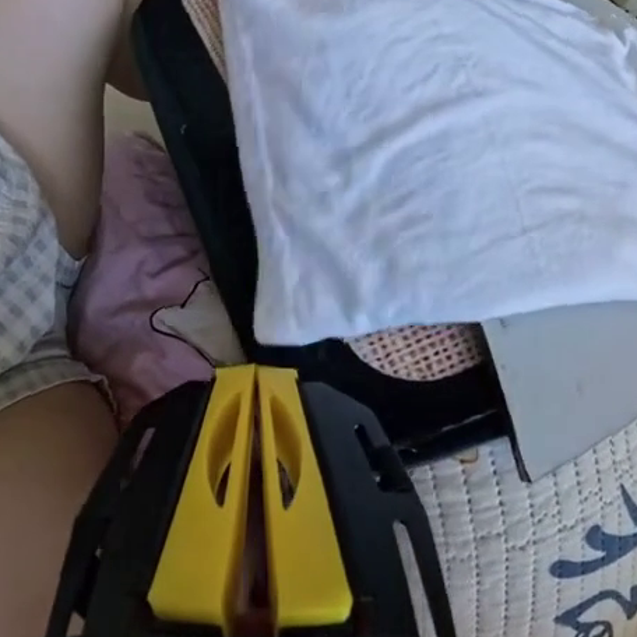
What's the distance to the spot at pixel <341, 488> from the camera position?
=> Somewhere near 76 millimeters.
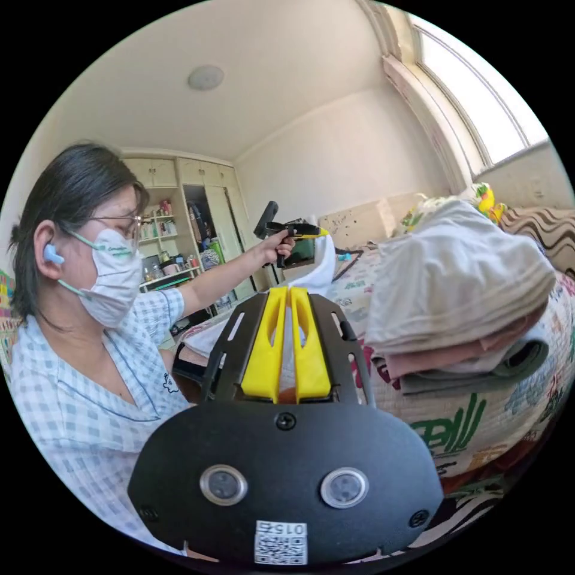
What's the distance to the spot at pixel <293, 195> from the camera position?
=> Somewhere near 3027 millimeters.
